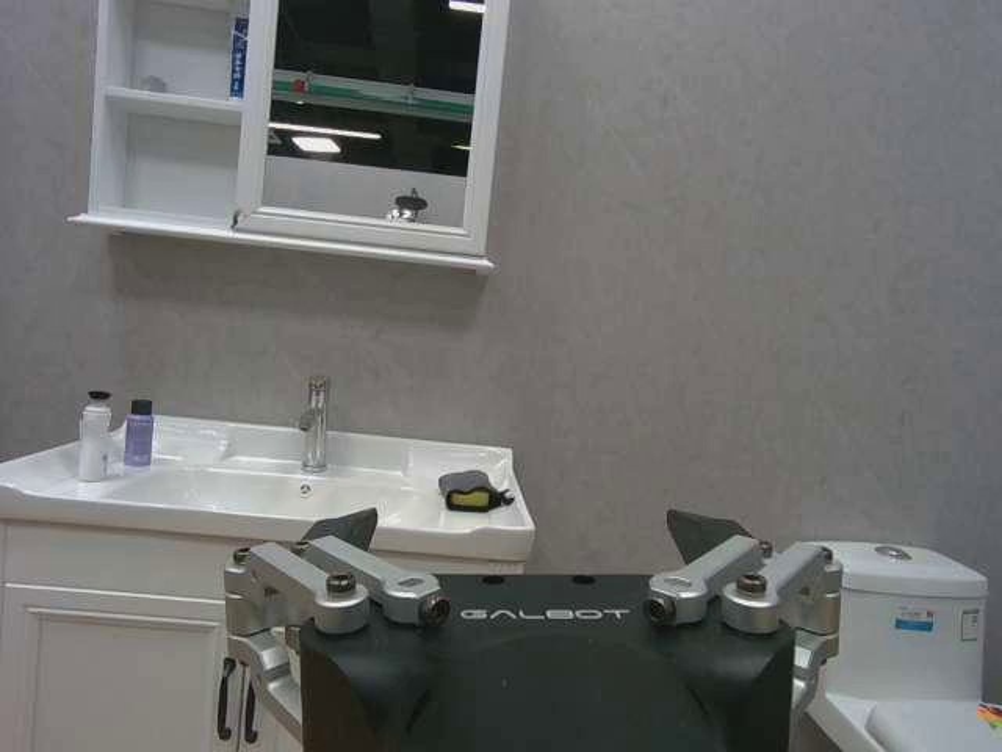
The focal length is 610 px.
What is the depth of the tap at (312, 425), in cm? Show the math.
Actual size ≈ 19.4 cm
Opposite edges: (311, 472), (315, 377)
Size in pixels = √((315 - 311)² + (472 - 377)²) = 95 px
Distance = focal length · actual size / size in pixels = 610 · 19.4 / 95 = 124.6 cm
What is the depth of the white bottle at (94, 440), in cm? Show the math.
Actual size ≈ 14.5 cm
Opposite edges: (93, 480), (96, 393)
Size in pixels = √((96 - 93)² + (480 - 393)²) = 87 px
Distance = focal length · actual size / size in pixels = 610 · 14.5 / 87 = 101.7 cm
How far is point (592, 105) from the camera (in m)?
1.255
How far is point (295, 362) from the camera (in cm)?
127.5
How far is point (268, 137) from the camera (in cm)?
116.0
